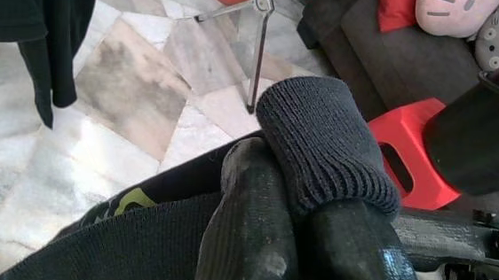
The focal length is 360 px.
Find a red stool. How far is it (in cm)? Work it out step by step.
Position in the image: (415, 159)
Endpoints: (403, 105), (443, 205)
Size in the image = sqrt((443 - 403)**2 + (205 - 105)**2) = 108 px
True size ~ 28.0 cm
Distance from the camera = focal length * true size / size in the image = 360 * 28.0 / 108 = 93.3 cm
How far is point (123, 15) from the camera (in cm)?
118.2
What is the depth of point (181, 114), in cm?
111.5
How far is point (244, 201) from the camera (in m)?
0.063
